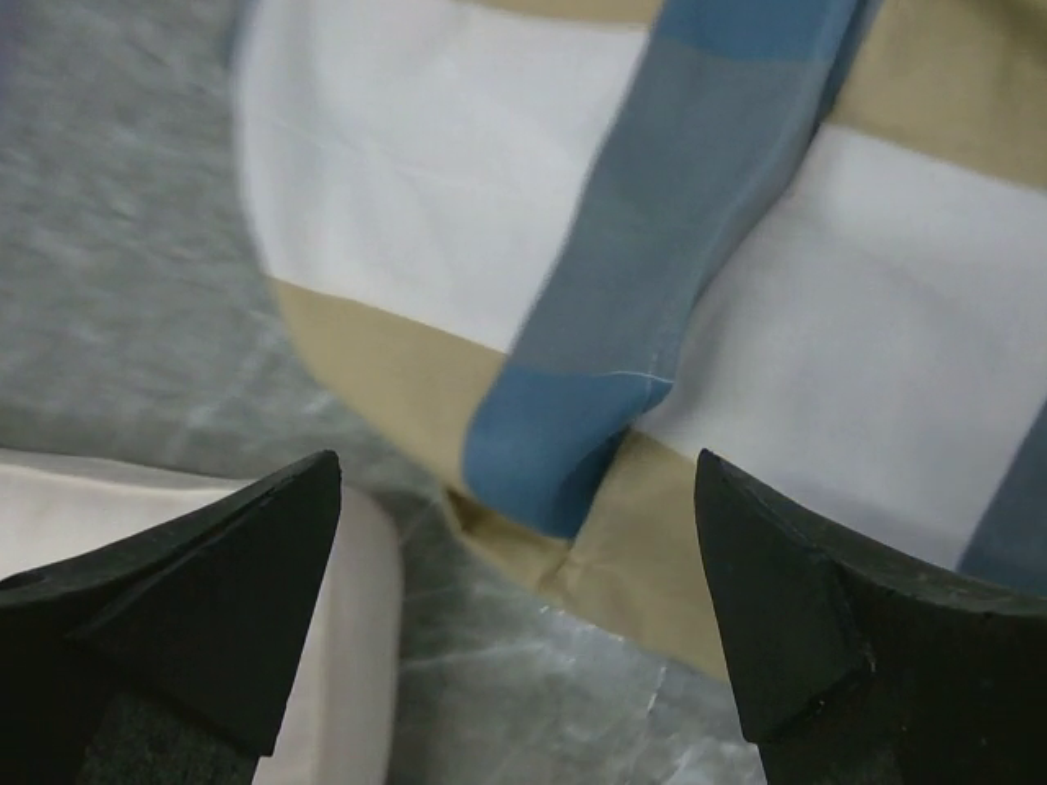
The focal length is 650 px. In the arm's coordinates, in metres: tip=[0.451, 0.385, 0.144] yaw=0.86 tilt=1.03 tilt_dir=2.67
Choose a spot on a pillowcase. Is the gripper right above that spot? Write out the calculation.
Pillowcase: pixel (655, 295)
Going straight down, the gripper lands at: (593, 466)
Error right in the picture ≈ 0.020 m
Error up in the picture ≈ 0.054 m
Picture right, in the arm's axes = (cos(yaw), sin(yaw)) = (cos(0.86), sin(0.86)) = (0.652, 0.758)
Picture up, in the arm's axes = (-sin(yaw), cos(yaw)) = (-0.758, 0.652)
Move = error right × picture right + error up × picture up = 0.020 × (0.652, 0.758) + 0.054 × (-0.758, 0.652) = (-0.028, 0.050) m
Target = tip + move = (0.451, 0.385) + (-0.028, 0.050) = (0.423, 0.435) m
Distance to move = √((-0.028)² + 0.050²) = 0.057 m
Lined up (within 0.02 m)? 0.057 ≥ 0.02, so no
